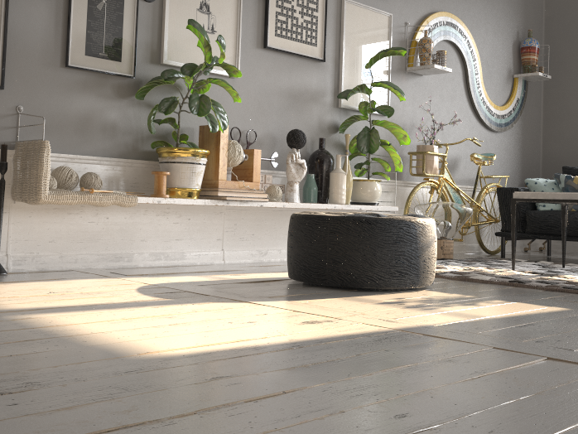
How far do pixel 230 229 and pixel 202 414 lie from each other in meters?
3.28

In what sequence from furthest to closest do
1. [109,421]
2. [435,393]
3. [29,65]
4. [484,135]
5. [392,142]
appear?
[484,135]
[392,142]
[29,65]
[435,393]
[109,421]

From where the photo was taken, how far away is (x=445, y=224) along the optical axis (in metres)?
5.40

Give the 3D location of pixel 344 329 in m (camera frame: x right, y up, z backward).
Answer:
(0.17, -0.35, -2.31)

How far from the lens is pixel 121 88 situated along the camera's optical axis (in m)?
4.00

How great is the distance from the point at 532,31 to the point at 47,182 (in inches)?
210

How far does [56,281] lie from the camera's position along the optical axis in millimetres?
3285

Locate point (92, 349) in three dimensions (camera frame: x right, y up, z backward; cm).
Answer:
(-49, -33, -184)

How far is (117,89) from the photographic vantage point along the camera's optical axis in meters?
3.98

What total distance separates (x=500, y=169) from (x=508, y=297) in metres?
3.87

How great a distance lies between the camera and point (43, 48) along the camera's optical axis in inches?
144

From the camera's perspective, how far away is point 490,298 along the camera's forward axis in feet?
10.7

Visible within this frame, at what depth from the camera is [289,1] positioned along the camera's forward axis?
15.9 ft

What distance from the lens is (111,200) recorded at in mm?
3633

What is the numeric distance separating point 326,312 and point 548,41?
5.86m

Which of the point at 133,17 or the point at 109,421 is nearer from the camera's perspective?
the point at 109,421

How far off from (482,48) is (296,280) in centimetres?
405

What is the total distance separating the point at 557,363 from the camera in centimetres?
193

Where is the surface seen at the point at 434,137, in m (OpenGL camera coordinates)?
(1.17, 0.64, -5.87)

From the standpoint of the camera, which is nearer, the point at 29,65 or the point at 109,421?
the point at 109,421

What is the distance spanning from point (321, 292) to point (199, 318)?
93 cm

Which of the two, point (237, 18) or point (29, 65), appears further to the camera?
point (237, 18)

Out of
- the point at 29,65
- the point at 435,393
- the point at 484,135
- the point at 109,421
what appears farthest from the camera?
the point at 484,135
